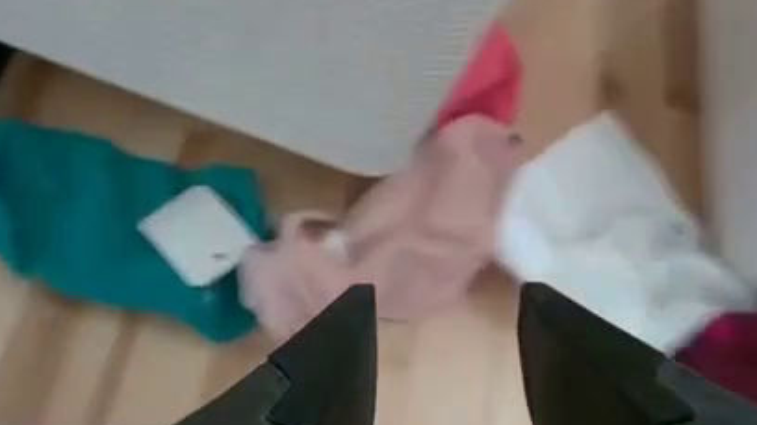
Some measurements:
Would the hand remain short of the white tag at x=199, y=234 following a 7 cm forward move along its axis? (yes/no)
Yes
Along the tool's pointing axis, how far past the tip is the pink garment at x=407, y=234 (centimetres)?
16.9 cm
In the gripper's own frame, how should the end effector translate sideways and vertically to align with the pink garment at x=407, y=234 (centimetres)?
0.1 cm left, then 5.6 cm down
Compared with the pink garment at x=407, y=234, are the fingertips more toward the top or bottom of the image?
Bottom
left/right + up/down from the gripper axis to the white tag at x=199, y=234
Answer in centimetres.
9.5 cm left, then 5.0 cm down
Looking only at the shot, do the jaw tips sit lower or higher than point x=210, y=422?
Higher
